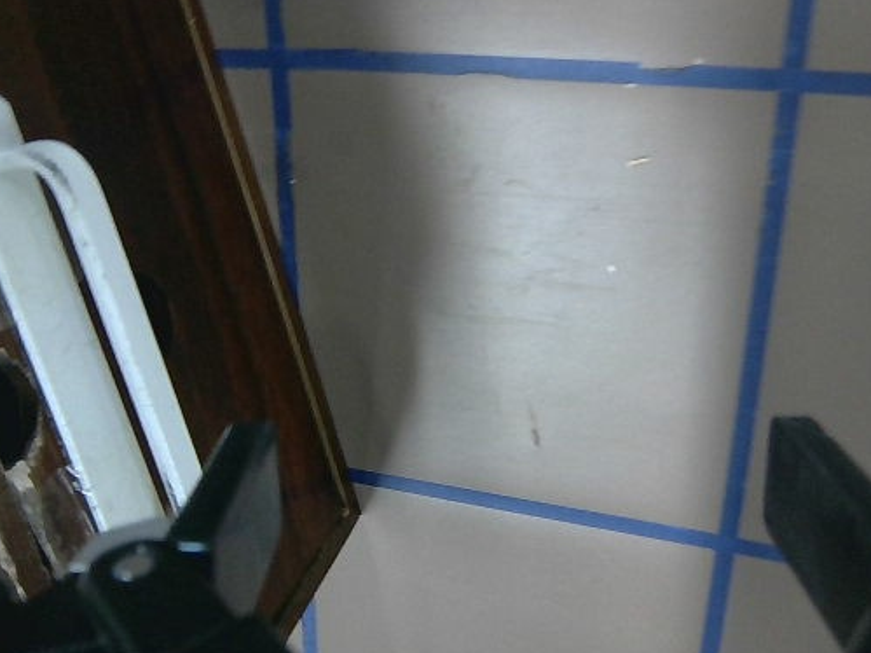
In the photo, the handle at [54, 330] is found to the left of the gripper.
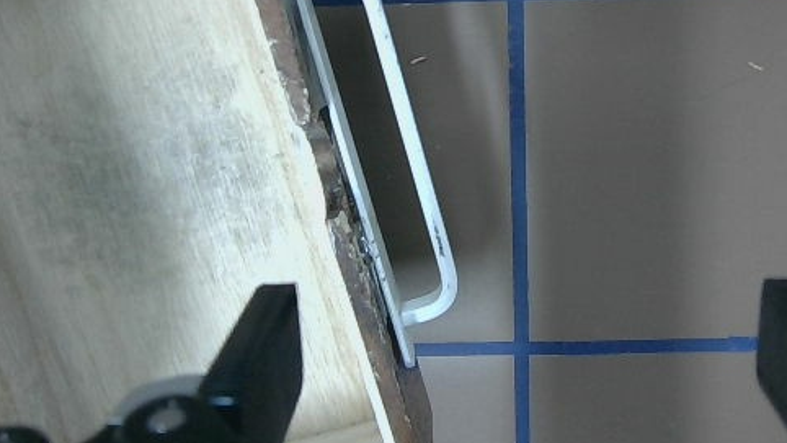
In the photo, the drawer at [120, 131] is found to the left of the gripper.
